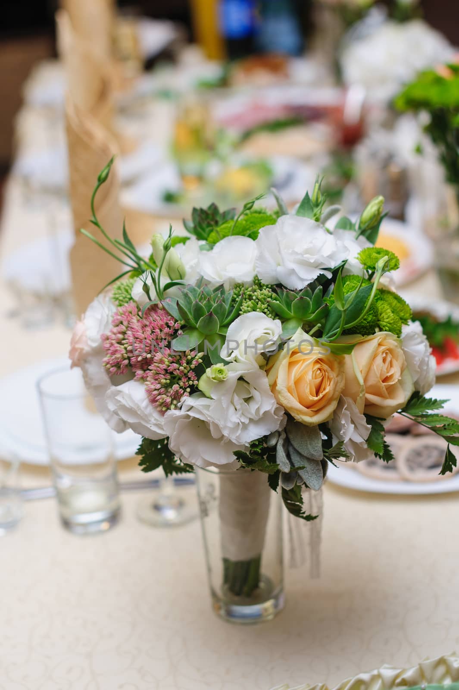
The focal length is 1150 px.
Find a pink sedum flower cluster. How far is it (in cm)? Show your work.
Location: (150, 353)
Edge pixels: (117, 309), (183, 397)
Size in the image = sqrt((183 - 117)^2 + (397 - 309)^2) = 110 px
True size: about 7.8 cm
Distance from the camera = focal length * true size / size in the image = 1150 * 7.8 / 110 = 81.5 cm
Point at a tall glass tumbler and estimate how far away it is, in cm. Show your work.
Location: (79, 453)
Edge pixels: (59, 369), (96, 531)
Size in the image = sqrt((96 - 59)^2 + (531 - 369)^2) = 166 px
True size: about 15.0 cm
Distance from the camera = focal length * true size / size in the image = 1150 * 15.0 / 166 = 103.9 cm
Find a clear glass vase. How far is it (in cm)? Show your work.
Location: (242, 544)
Edge pixels: (231, 471), (253, 622)
Size in the image = sqrt((253 - 231)^2 + (622 - 471)^2) = 153 px
True size: about 12.2 cm
Distance from the camera = focal length * true size / size in the image = 1150 * 12.2 / 153 = 91.7 cm
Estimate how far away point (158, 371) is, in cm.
79.9
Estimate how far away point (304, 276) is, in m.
0.802
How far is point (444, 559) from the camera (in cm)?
99.6
